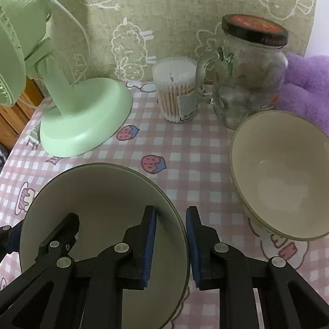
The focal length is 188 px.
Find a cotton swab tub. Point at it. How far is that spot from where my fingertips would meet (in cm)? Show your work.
Where the fingertips would meet: pixel (171, 216), depth ≈ 12.9 cm
Cotton swab tub: pixel (177, 92), depth ≈ 21.1 cm
Ahead = object depth − fingertip depth = 21.1 − 12.9 = 8.2 cm
Right of the fingertips ≈ 0.8 cm
Down from the fingertips ≈ -12.1 cm
Total distance = √(ahead² + right² + down²) = √(8.2² + 0.8² + (-12.1)²) = 14.6 cm
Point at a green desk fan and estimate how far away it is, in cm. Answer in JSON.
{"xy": [79, 120], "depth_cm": 25.2}
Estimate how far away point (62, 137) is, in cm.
24.1
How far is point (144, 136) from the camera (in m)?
0.25
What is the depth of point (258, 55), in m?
0.15
